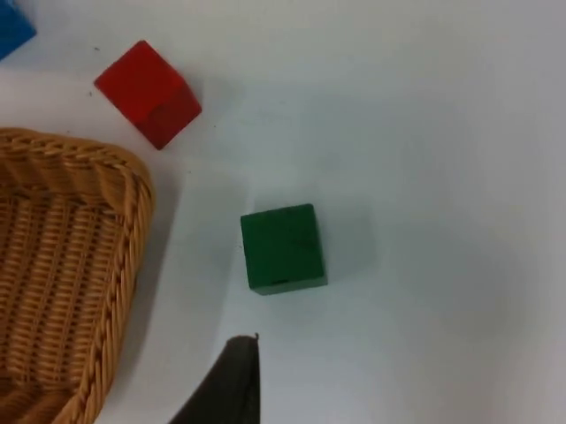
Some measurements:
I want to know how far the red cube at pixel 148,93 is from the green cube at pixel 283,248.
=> 147mm.
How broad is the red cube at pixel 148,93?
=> 66mm.
